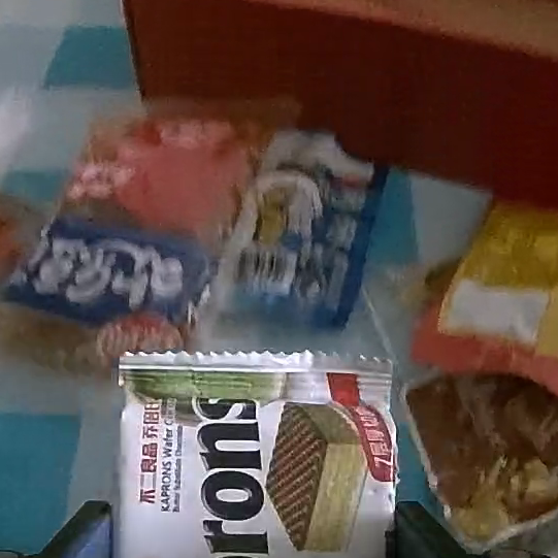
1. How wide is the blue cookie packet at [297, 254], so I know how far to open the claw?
4.5 cm
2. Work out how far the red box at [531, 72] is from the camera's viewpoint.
23.5 cm
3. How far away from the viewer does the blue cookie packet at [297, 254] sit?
25.1 cm
